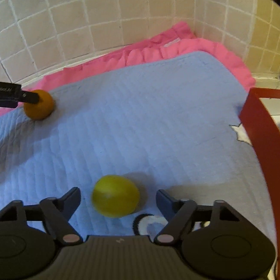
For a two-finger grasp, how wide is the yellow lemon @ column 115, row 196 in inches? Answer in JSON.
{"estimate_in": 1.9}
